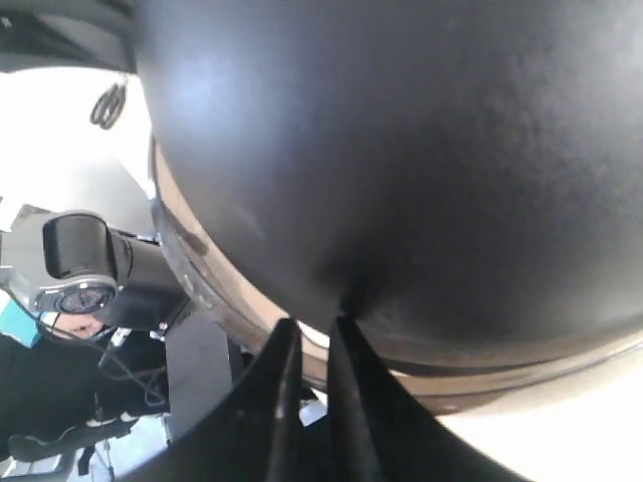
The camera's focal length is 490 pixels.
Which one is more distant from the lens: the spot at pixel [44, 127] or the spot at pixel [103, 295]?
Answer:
The spot at pixel [44, 127].
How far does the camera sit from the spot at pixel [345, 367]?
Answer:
96 mm.
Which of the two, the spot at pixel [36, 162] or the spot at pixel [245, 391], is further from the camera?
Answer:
The spot at pixel [36, 162].
